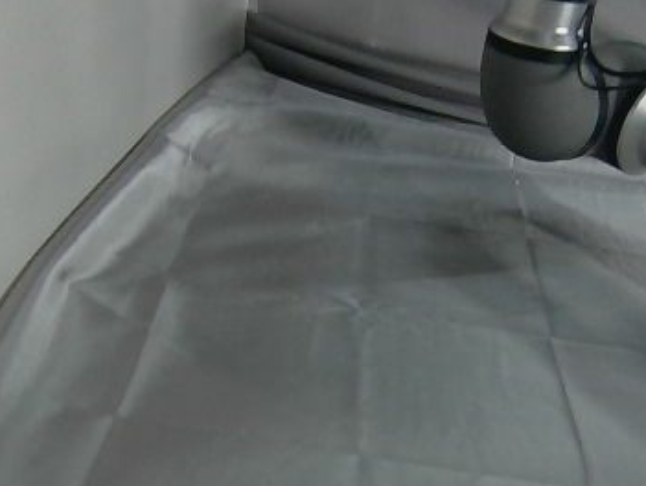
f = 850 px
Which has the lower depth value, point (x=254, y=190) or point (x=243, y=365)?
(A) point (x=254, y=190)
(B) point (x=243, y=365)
(B)
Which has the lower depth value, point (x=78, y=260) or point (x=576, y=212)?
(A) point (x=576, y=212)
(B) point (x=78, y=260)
(B)
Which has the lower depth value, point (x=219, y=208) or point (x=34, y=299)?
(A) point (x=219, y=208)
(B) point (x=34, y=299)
(B)
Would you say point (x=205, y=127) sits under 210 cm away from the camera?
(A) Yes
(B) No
(A)
